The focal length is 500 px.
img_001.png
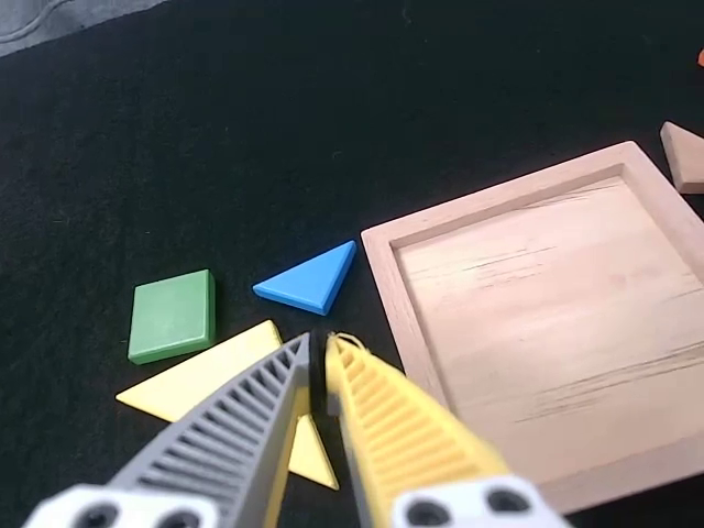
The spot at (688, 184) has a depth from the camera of 18.6 cm.
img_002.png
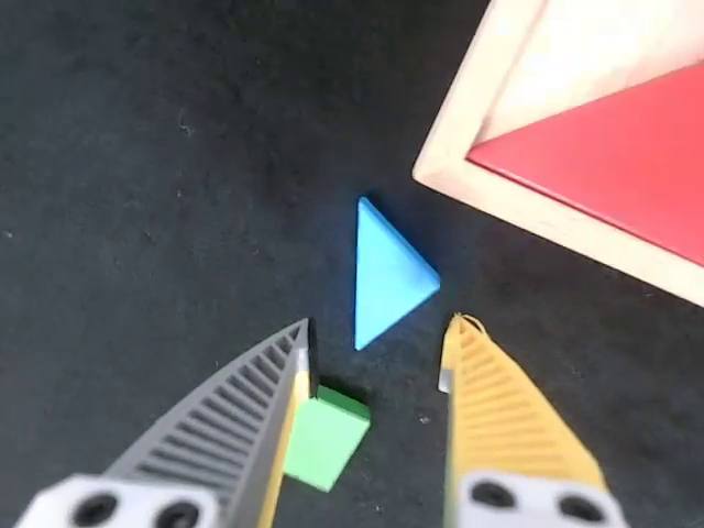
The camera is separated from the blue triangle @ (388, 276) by 14.6 cm.
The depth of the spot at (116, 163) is 14.7 cm.
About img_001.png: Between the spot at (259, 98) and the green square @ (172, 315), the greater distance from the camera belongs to the spot at (259, 98).
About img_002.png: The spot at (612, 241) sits 13.5 cm from the camera.
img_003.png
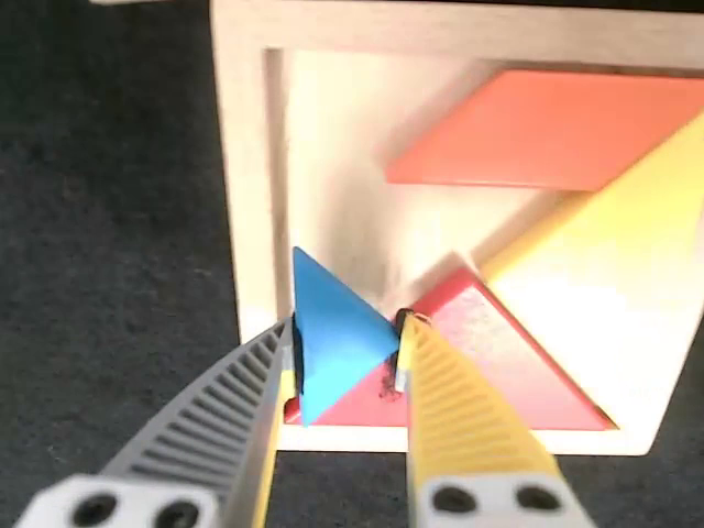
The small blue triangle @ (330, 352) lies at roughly 11.0 cm from the camera.
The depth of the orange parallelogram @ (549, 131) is 11.0 cm.
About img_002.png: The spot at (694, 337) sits 14.7 cm from the camera.
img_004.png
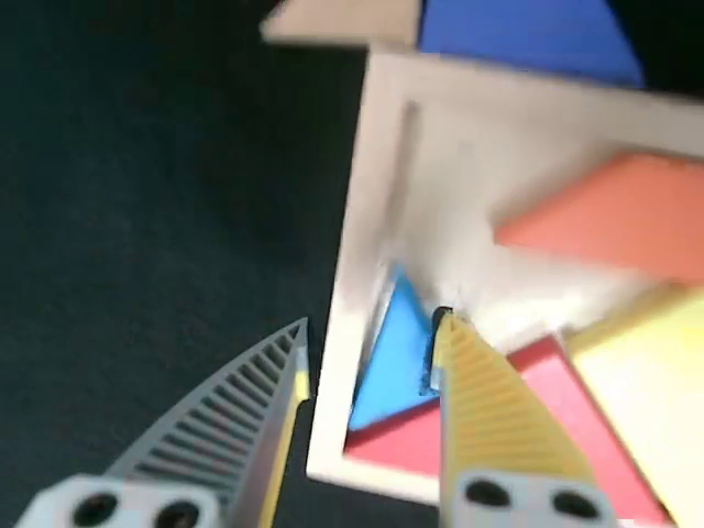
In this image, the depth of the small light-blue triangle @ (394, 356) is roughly 13.7 cm.
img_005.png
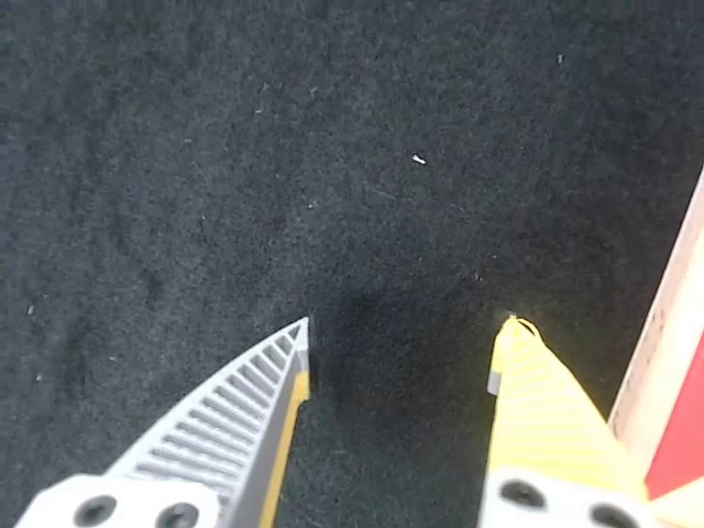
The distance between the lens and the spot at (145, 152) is 13.5 cm.
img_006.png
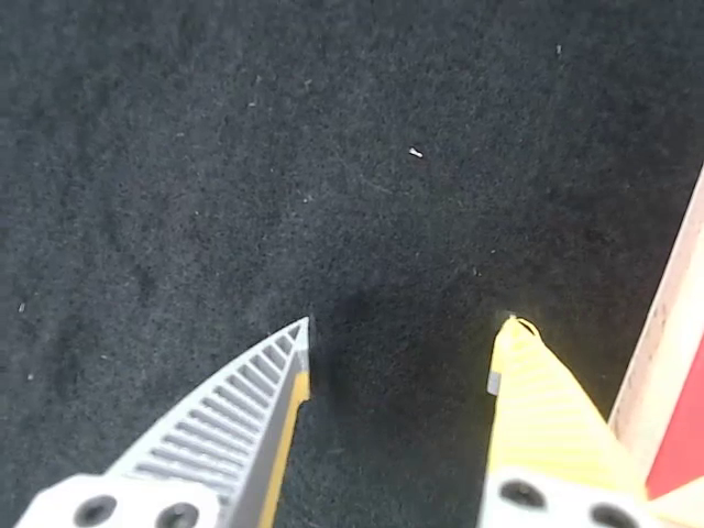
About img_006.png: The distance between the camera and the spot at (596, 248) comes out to 13.3 cm.
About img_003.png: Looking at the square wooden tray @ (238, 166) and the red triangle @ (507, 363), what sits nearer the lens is the square wooden tray.
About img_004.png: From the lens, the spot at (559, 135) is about 10.8 cm away.
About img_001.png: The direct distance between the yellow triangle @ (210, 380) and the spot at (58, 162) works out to 17.9 cm.
